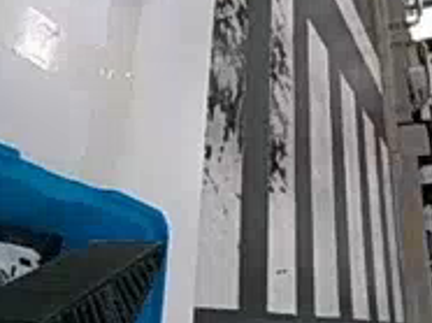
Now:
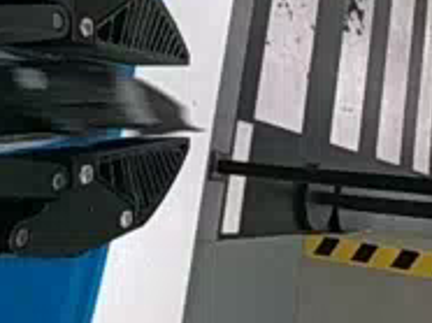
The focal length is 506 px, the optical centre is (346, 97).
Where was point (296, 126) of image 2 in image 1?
[232, 303]
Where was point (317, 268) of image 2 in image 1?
out of view
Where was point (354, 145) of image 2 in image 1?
[292, 308]
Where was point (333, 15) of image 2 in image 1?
[256, 179]
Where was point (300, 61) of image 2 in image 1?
[230, 233]
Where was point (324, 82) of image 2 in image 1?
[255, 249]
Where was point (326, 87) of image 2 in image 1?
[258, 254]
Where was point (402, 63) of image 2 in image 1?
[328, 211]
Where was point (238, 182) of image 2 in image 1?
out of view
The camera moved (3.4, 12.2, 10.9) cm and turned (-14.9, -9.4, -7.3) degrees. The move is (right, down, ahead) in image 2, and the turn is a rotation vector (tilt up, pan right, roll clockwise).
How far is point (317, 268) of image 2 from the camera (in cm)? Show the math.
In image 1: out of view, so can't triangulate
Estimated depth ≈ 231.6 cm
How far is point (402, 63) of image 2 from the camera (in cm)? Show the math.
In image 1: (328, 211)
Lens distortion: small
Corrected for the turn = (328, 211) rotated by (14.9, 9.4, 7.3) degrees = (405, 80)
Shift in y = 80 − 63 = 17 px
Pixels from centre = 80 − 97 = -17 px
Depth = (focal length × move down − pixels from centre × move ahead) ÷ shift = (506 × 12.2 − (-17) × 10.9) ÷ 17 = (6173.2 − (-185.3)) ÷ 17 = 6358.5 ÷ 17 = 374.0 cm
